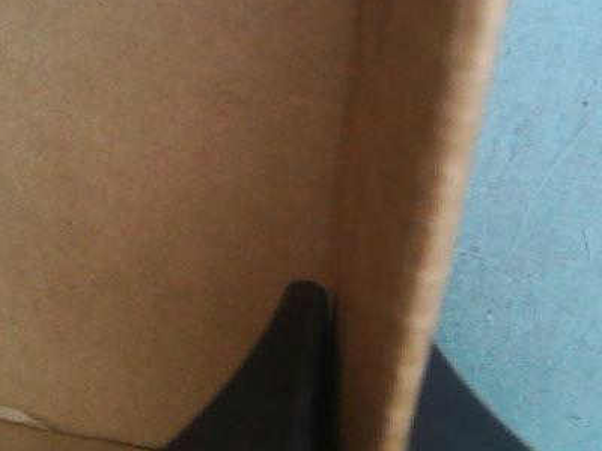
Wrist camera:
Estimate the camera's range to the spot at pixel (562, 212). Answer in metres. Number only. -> 0.288
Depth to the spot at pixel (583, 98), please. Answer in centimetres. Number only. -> 28.7
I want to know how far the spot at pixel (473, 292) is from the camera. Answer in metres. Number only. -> 0.289
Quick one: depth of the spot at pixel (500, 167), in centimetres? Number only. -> 28.8
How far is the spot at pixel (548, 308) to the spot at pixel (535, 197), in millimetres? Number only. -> 43
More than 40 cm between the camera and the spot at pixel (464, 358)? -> No.
